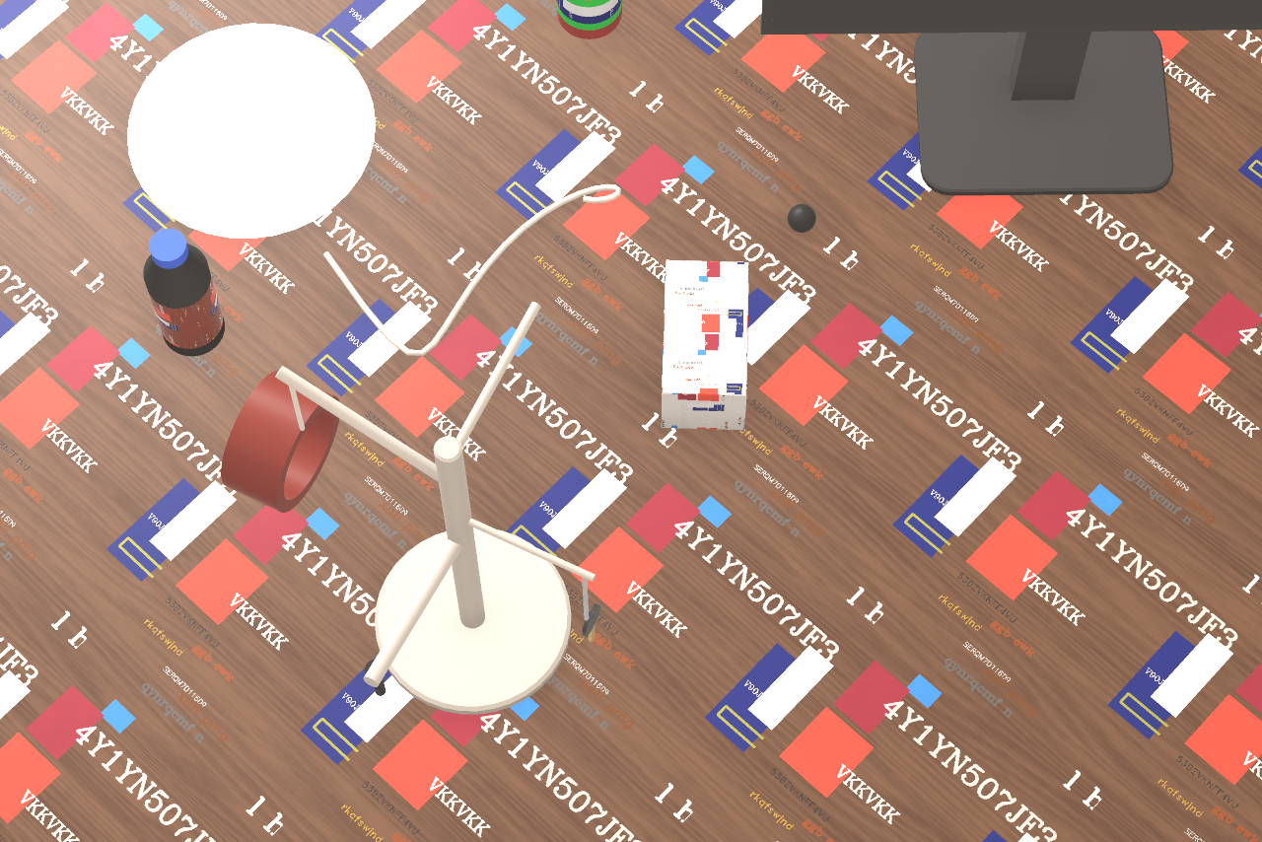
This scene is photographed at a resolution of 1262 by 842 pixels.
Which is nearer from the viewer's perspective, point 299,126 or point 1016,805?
point 1016,805

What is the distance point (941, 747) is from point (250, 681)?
0.557 metres

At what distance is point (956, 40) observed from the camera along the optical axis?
260.6 centimetres

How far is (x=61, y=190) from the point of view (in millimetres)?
2558

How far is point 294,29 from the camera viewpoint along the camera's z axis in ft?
8.552

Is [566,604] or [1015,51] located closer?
[566,604]

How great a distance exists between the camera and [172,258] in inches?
92.88

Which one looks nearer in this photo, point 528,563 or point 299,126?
point 528,563

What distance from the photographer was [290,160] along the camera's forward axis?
256.5 centimetres

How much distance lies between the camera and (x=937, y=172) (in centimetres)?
255.1

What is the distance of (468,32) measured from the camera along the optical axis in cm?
262.3

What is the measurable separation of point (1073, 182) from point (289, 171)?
2.237 feet

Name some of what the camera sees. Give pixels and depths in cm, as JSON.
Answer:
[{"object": "box", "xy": [705, 345], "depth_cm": 241.6}, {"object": "key", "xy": [590, 623], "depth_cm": 225.2}]

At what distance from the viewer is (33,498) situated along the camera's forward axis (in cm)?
243.7

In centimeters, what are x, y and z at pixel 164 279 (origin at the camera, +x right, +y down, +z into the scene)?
(-37.9, -11.5, 238.2)

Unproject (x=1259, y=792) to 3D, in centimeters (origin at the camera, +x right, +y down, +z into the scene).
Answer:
(49.8, 29.4, 232.8)

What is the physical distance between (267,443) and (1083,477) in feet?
2.289

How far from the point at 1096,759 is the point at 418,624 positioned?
554 mm
